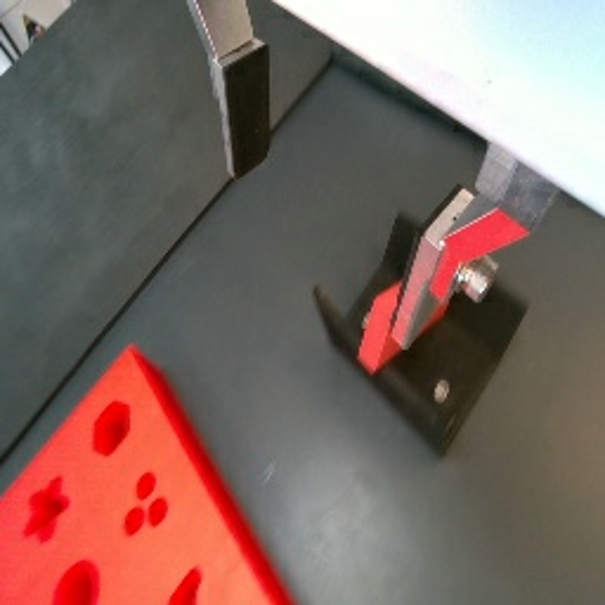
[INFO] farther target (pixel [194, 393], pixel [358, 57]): pixel [358, 57]
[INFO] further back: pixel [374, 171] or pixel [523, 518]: pixel [374, 171]
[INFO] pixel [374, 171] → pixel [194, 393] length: 26.0 centimetres
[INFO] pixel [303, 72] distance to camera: 47.1 centimetres
